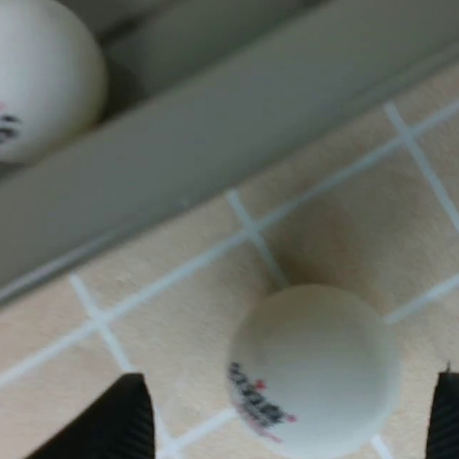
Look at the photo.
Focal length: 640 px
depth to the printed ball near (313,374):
12.6 cm
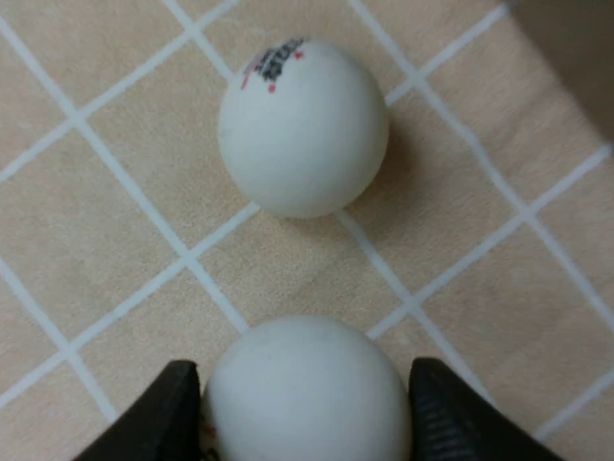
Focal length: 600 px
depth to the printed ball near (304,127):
12.5 cm
